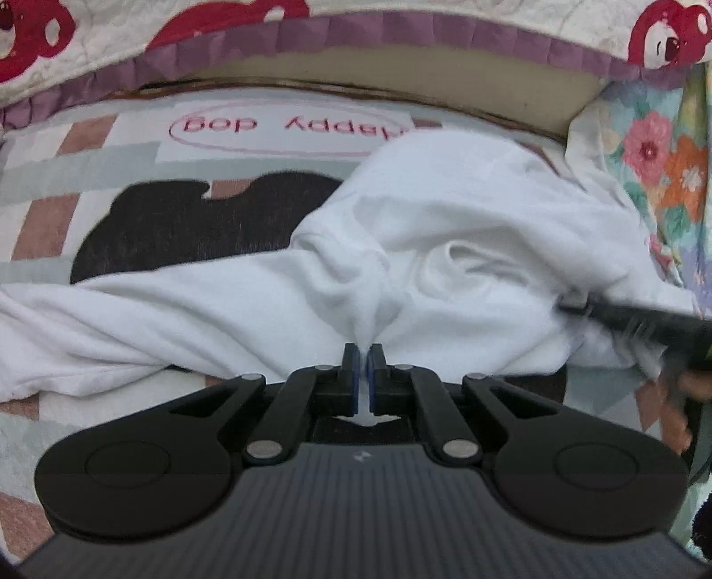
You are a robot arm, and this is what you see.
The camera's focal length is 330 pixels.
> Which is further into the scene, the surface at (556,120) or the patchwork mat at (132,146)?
the surface at (556,120)
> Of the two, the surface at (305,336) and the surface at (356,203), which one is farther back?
the surface at (356,203)
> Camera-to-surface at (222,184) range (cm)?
25.5 centimetres
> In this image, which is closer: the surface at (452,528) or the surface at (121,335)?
the surface at (452,528)
